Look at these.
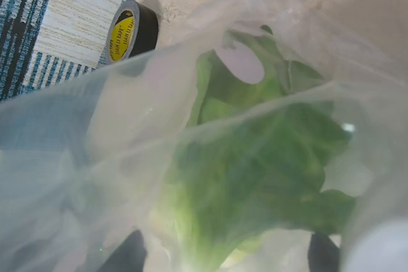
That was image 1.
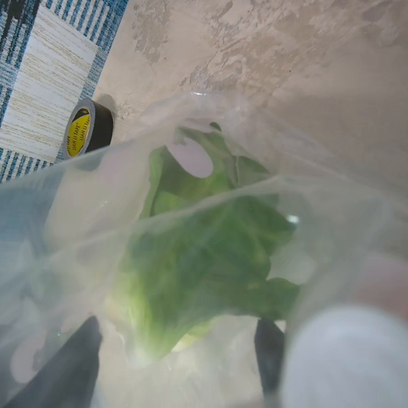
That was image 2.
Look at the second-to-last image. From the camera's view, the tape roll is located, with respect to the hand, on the left.
